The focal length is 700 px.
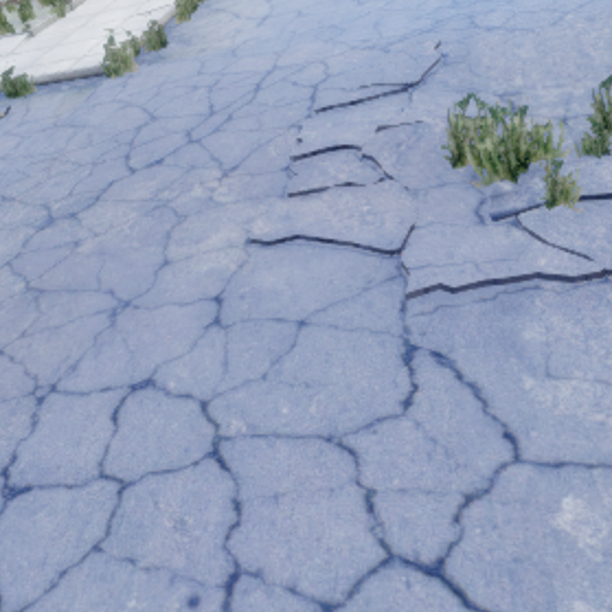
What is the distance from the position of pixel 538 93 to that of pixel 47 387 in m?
4.35

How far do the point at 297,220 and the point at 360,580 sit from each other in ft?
8.26

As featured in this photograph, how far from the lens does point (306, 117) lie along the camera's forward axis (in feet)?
20.7

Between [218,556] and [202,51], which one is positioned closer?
[218,556]

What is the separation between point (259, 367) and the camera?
388 cm

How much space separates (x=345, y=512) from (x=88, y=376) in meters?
1.72

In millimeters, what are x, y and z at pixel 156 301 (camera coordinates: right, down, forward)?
(-969, -49, 4509)

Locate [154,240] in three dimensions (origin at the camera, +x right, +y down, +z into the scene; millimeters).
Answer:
(-1131, -499, 5114)

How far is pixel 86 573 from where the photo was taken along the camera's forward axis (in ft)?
10.2

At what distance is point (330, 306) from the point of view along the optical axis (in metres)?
4.16

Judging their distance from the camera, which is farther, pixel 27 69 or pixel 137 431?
pixel 27 69

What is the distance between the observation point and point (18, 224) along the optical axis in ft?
18.9

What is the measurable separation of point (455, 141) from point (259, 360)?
2.16m

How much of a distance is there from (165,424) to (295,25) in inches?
261

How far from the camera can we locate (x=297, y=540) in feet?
10.1

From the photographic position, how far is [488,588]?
282 centimetres

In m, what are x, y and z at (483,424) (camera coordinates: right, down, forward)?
(0.74, 0.46, 3.35)

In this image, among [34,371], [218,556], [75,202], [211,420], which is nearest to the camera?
[218,556]

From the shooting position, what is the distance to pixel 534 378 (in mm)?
3499

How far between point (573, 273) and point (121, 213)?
132 inches

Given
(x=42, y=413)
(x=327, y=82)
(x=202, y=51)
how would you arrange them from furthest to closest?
(x=202, y=51) → (x=327, y=82) → (x=42, y=413)

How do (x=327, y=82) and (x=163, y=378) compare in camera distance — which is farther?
(x=327, y=82)

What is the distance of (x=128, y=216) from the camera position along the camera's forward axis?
5.49 m
